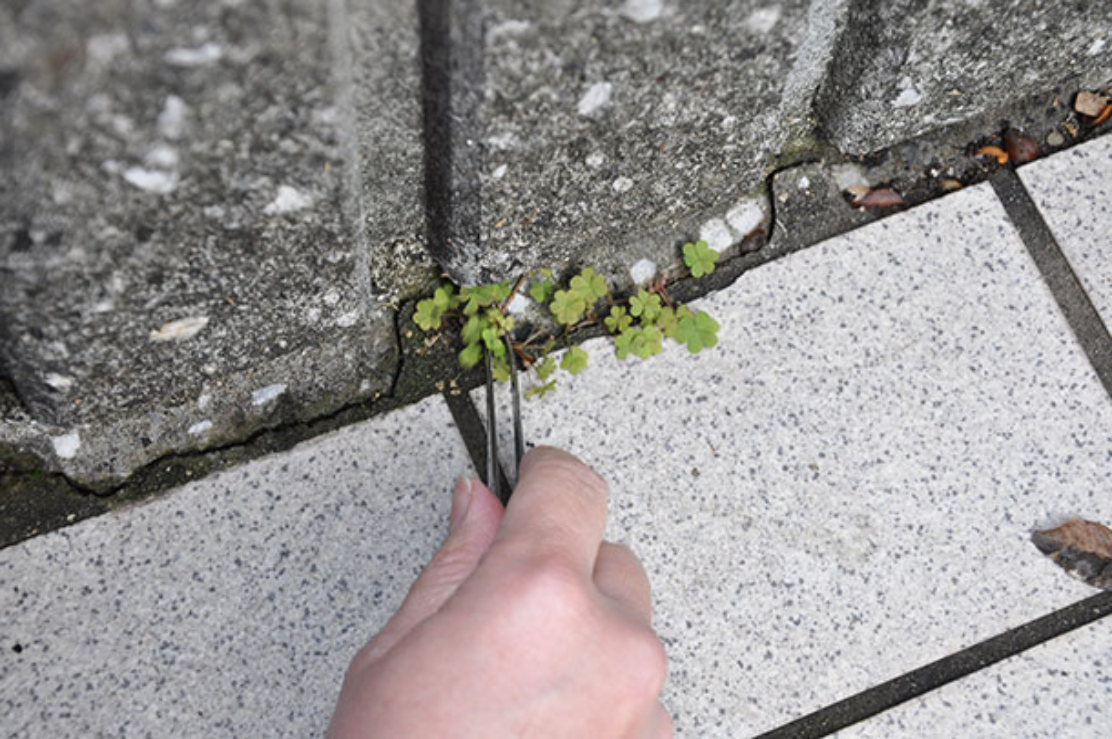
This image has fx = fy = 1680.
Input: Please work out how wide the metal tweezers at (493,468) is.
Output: 1.1 cm
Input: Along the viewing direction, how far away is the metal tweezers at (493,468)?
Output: 50.8 cm
